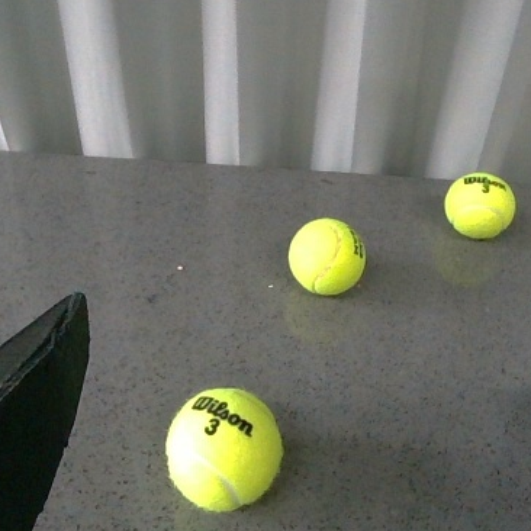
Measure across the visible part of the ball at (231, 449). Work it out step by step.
Physical span ≈ 6.6 cm
Edge pixels: (167, 453), (282, 446)
Span in pixels = √((282 - 167)² + (453 - 446)²) = 115 px
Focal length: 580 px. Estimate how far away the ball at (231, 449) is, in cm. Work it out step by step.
Depth = focal length · physical span / span in pixels = 580 · 6.6 / 115 = 33.3 cm
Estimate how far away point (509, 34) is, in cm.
60.0
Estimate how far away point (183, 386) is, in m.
0.418
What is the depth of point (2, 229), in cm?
57.6
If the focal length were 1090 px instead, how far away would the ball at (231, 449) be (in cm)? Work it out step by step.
Depth = focal length · physical span / span in pixels = 1090 · 6.6 / 115 = 62.6 cm
